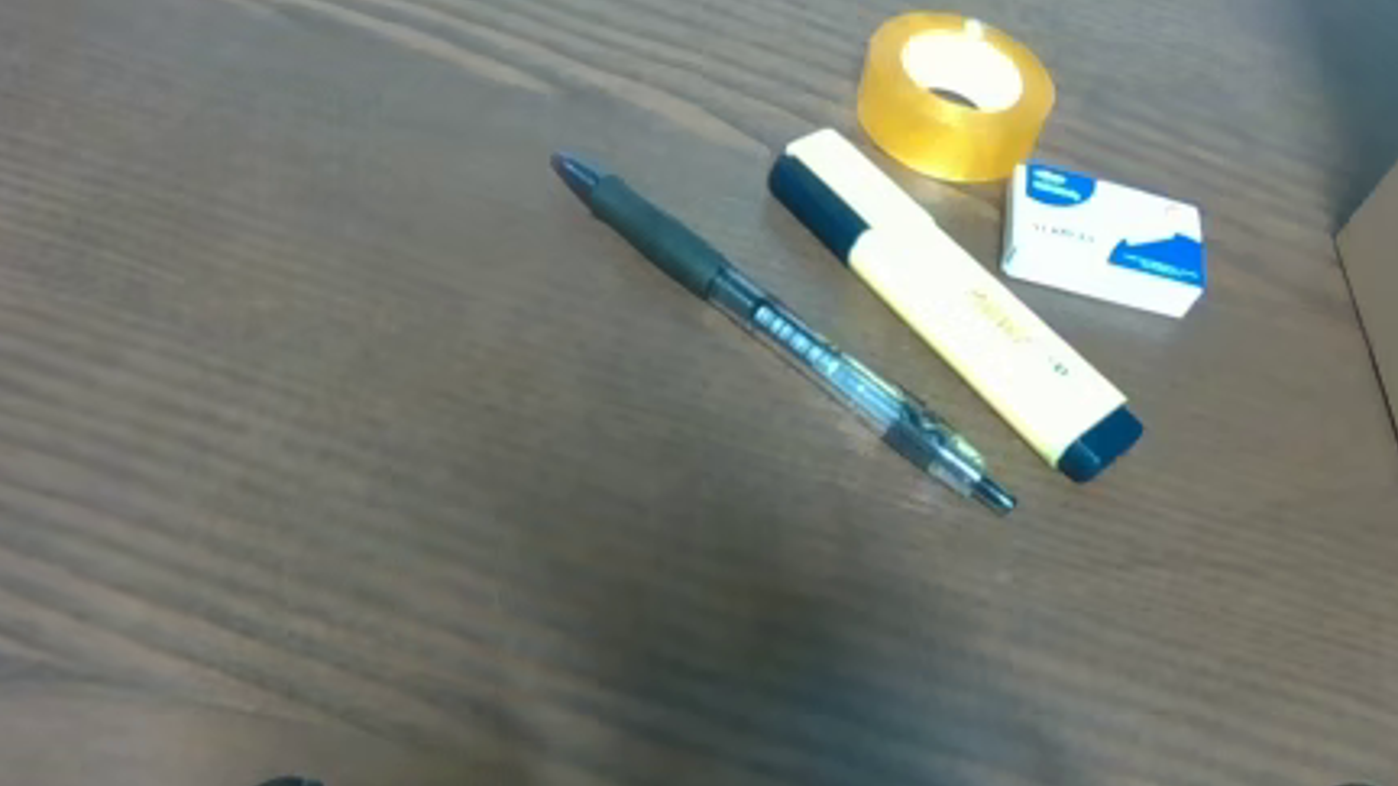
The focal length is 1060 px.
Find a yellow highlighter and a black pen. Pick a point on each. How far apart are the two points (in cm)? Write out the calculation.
Yellow highlighter: pixel (982, 328), depth ≈ 25.5 cm
Black pen: pixel (681, 253), depth ≈ 25.4 cm
Difference in the image plane ≈ 7.5 cm
Depth difference = 25.5 - 25.4 = 0.1 cm
Distance = √(difference in the image plane² + depth difference²) = √(7.5² + 0.1²) = 7.5 cm
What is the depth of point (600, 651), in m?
0.205
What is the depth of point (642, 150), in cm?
28.3
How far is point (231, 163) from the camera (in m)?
0.251
